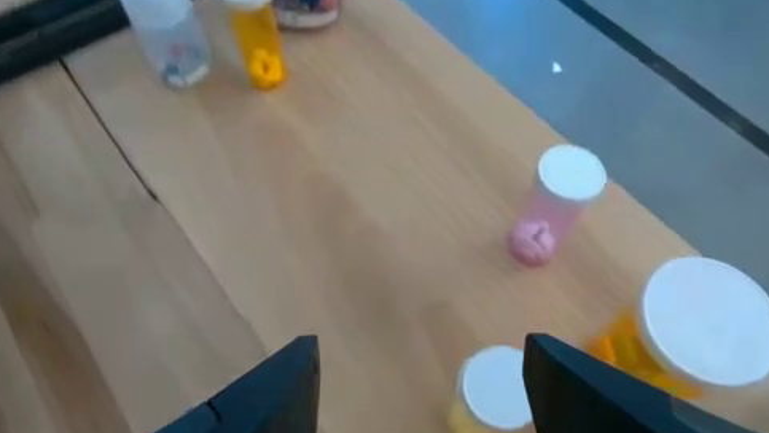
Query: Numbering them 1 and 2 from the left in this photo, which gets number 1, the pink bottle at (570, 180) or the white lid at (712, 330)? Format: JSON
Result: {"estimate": "the pink bottle"}
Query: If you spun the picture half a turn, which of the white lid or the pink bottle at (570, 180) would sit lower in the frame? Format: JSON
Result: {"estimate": "the pink bottle"}
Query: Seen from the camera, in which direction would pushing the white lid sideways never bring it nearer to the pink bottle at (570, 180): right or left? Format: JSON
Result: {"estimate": "right"}
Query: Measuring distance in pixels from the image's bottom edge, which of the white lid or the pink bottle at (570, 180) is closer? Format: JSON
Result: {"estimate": "the white lid"}
